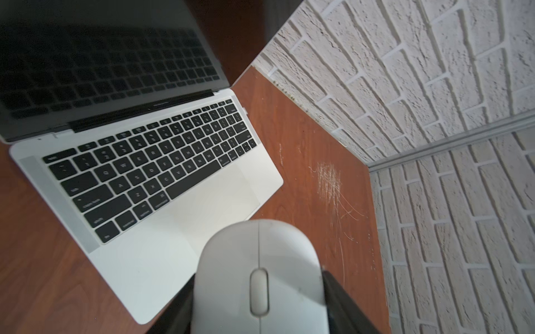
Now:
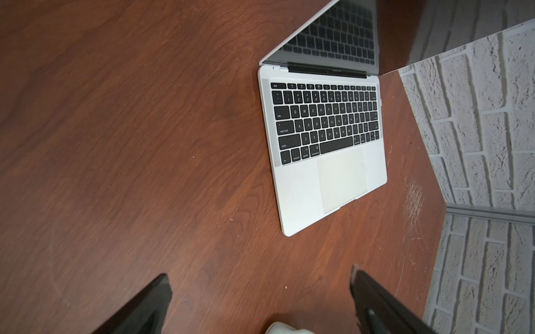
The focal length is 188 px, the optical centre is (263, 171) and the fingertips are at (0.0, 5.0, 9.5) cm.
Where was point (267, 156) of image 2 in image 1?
[74, 244]
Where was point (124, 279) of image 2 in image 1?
out of view
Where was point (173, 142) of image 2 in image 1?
out of view
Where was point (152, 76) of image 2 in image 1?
out of view
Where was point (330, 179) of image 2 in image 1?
[199, 217]
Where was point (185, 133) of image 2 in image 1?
out of view
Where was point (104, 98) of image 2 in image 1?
out of view
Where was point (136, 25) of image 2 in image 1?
out of view
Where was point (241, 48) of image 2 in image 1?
out of view
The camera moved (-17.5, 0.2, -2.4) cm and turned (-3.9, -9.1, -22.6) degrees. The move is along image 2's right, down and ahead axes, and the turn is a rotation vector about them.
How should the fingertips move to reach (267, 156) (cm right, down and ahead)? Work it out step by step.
In image 1: (74, 244)
Lens distortion: small
Corrected for the turn = (74, 244) rotated by (3.9, 9.1, 22.6) degrees = (118, 160)
Disparity in x = 118 - 267 = -149 px
Pixels from centre = 118 - 263 = -145 px
Depth = (focal length * move right - pixels from centre * move ahead) / disparity = (188 * (-17.5) - (-145) * (-2.4)) / (-149) = (-3290 - 348) / (-149) = -3638 / (-149) = 24.4 cm
Right of the camera = (x - centre x) * depth / focal length = (267 - 263) * 24.4 / 188 = 0.5 cm
Down from the camera = (y - centre y) * depth / focal length = (156 - 171) * 24.4 / 188 = -1.9 cm
Offset = (right, down, depth) - fingertips = (0.5, -1.9, 24.4) - (0.0, 5.0, 9.5) = (0.5, -6.9, 14.9) cm
Between the fingers? no
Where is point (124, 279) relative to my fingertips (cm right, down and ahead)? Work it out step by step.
In image 1: out of view, so can't triangulate
Estimated depth ~ 16.7 cm
Right of the camera ~ -12.4 cm
Down from the camera ~ 9.0 cm
Offset = (right, down, depth) - fingertips = (-12.4, 9.0, 16.7) - (0.0, 5.0, 9.5) = (-12.4, 4.0, 7.2) cm
Between the fingers? no
